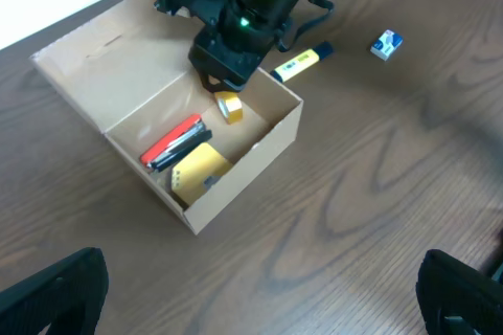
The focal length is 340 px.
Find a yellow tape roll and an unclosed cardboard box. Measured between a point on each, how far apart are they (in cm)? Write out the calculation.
Yellow tape roll: at (230, 109), depth ≈ 47.4 cm
Unclosed cardboard box: at (116, 67), depth ≈ 43.9 cm
Offset across the image ≈ 15.4 cm
Depth offset = 47.4 - 43.9 = 3.5 cm
Straight-line distance = √(offset across the image² + depth offset²) = √(15.4² + 3.5²) = 15.8 cm
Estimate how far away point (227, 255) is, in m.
0.418
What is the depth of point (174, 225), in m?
0.434
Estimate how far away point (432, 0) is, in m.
0.636
